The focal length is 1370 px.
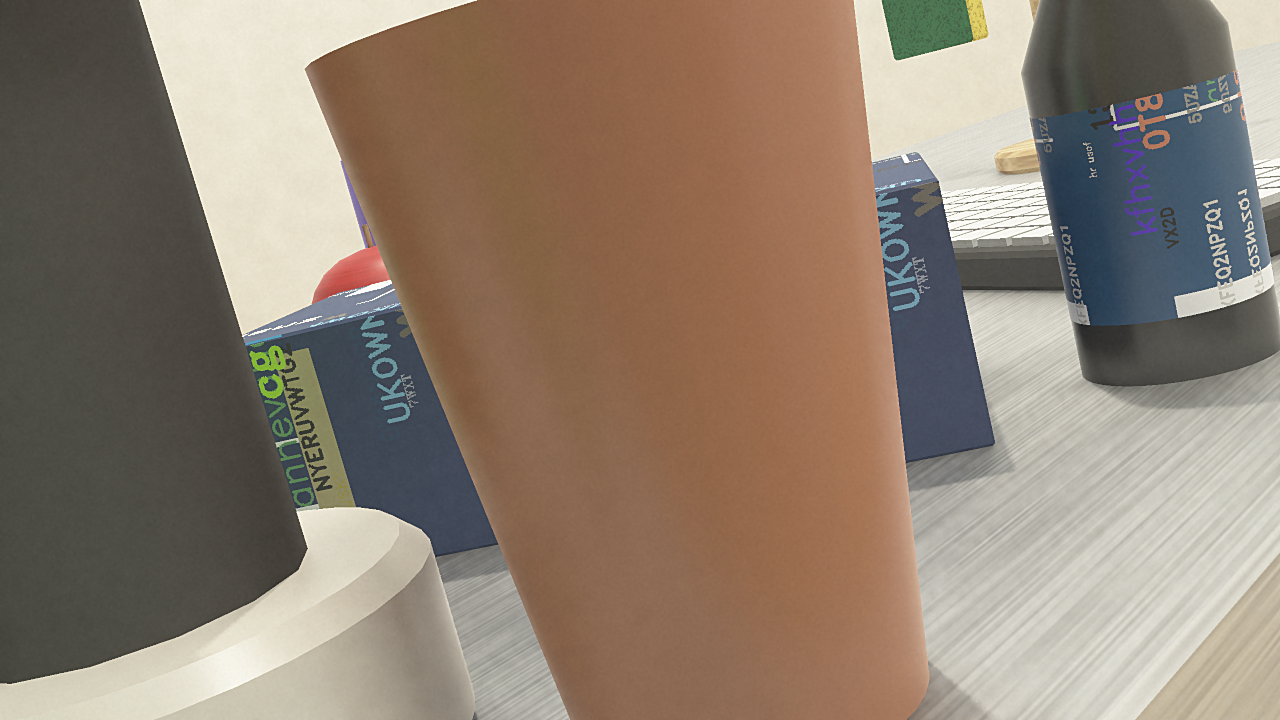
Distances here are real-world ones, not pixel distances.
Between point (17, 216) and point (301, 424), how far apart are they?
15.1cm

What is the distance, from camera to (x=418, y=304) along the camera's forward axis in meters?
0.179

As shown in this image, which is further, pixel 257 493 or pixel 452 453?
pixel 452 453

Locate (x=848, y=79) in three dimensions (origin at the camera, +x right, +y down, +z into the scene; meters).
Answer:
(0.027, -0.036, 0.176)

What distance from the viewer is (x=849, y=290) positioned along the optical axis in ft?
0.576

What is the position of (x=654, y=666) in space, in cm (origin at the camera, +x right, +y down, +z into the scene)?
(0.2, 4.0, 17.8)

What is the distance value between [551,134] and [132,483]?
80 mm

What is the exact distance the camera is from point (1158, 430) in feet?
0.938

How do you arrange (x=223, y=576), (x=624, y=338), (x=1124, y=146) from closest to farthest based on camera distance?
1. (x=624, y=338)
2. (x=223, y=576)
3. (x=1124, y=146)

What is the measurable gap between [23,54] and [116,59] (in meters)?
0.014

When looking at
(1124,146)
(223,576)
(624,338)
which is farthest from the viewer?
(1124,146)

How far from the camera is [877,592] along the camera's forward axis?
183 millimetres

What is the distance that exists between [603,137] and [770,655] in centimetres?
6.9

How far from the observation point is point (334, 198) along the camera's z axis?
3192mm

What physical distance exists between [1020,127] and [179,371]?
112.4cm

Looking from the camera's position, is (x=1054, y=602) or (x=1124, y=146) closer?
(x=1054, y=602)

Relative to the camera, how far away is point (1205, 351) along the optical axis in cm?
31.4

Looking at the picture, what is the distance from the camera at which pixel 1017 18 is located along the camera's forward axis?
3407 mm

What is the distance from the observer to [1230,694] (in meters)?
0.200

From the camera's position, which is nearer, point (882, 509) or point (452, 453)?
point (882, 509)

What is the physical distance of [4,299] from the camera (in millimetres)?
182

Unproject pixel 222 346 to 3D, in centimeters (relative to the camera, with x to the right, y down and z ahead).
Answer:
(-6.2, -0.2, 20.4)

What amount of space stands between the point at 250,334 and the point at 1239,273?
23.8cm
